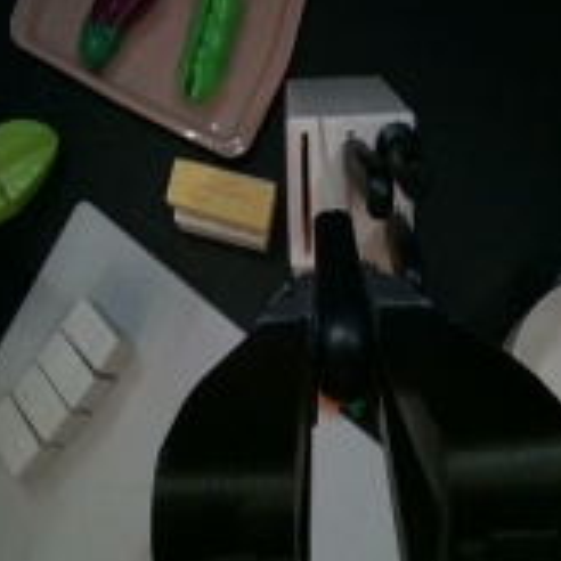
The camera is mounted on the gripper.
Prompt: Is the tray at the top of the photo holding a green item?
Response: Yes, it is.

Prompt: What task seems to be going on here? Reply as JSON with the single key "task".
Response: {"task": "moving a knife into or out of a knife block"}

Prompt: What depth does the camera see point (32, 53) at, in millimetres?
Response: Measured from the camera, point (32, 53) is 433mm away.

Prompt: Does point (429, 377) or the point located at (350, 531) sit farther from the camera?
Response: From the camera's viewpoint, the farther of point (429, 377) and the point located at (350, 531) is the point located at (350, 531).

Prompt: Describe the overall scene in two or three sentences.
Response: A black gripper holds a knife by its dark handle above a dark surface, near a light-coloured knife block. Around it are a white board with a row of white block-like slices, a yellow-topped block, and a pinkish tray with toy-like vegetables. Part of a green object shows at the left edge, and part of a pale round object at the right.

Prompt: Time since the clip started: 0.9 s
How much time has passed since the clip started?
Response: 0.9 s

Prompt: camera to point (501, 429) distance pls
In millimetres, please.
Response: The camera sees point (501, 429) at a depth of 75mm.

Prompt: Estimate the true distance between the point located at (350, 531) and point (254, 449). In millimetres, please.
Response: Taking depth into account, the point located at (350, 531) and point (254, 449) are 328mm apart.

